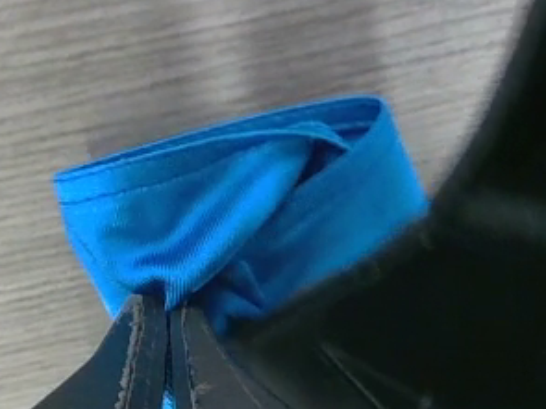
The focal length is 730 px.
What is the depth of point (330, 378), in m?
0.130
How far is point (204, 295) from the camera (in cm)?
15.5
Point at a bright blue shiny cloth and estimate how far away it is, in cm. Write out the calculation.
Position in the image: (226, 217)
Edges: (87, 269), (410, 162)
Span in the image = sqrt((410 - 87)^2 + (269 - 162)^2) = 340 px
Physical span ≈ 7.8 cm
Depth = focal length * physical span / span in the image = 730 * 7.8 / 340 = 16.7 cm
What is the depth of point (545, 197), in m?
0.079
